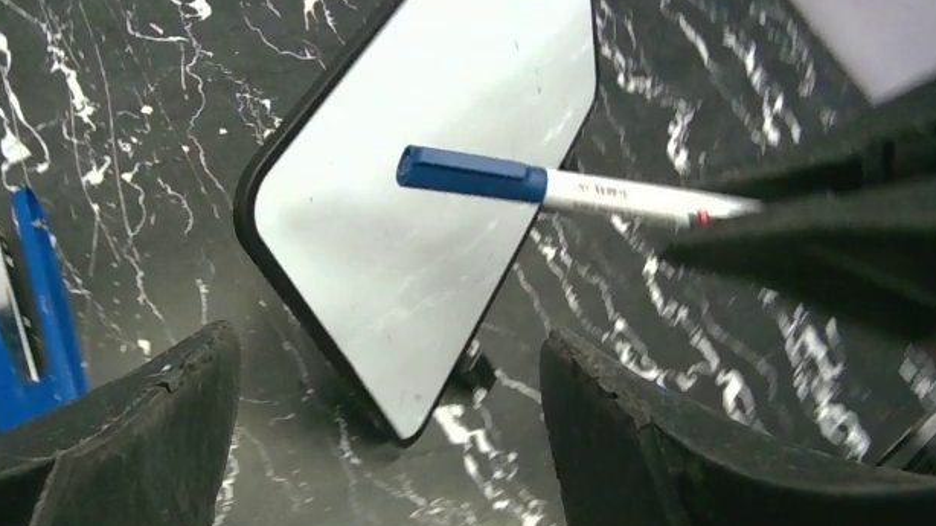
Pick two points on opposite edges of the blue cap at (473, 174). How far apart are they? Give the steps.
Physical size ≈ 4.1 cm
Edge pixels: (397, 164), (546, 184)
Size in pixels = √((546 − 397)² + (184 − 164)²) = 150 px
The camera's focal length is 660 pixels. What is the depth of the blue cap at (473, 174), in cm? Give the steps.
Distance = focal length × physical size / size in pixels = 660 × 4.1 / 150 = 18.0 cm
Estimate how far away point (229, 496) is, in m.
0.348
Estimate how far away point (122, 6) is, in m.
0.440
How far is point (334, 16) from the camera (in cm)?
48.2
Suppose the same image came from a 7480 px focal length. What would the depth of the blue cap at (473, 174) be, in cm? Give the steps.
Distance = focal length × physical size / size in pixels = 7480 × 4.1 / 150 = 204.5 cm
